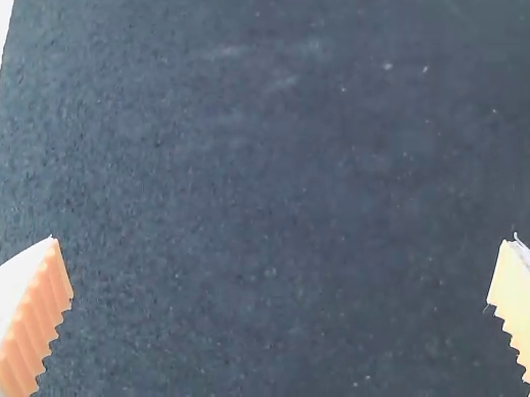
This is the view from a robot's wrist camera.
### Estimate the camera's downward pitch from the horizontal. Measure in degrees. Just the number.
74

